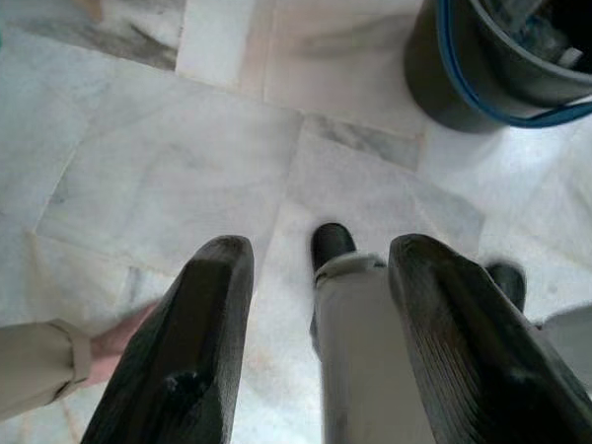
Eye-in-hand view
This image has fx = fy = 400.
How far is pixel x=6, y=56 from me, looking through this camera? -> 67.3 cm
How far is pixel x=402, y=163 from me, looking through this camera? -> 64.8 cm
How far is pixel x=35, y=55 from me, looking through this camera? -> 67.2 cm
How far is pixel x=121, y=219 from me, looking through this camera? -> 65.2 cm
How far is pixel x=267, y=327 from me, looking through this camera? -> 63.4 cm
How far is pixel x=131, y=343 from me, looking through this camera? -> 6.5 cm
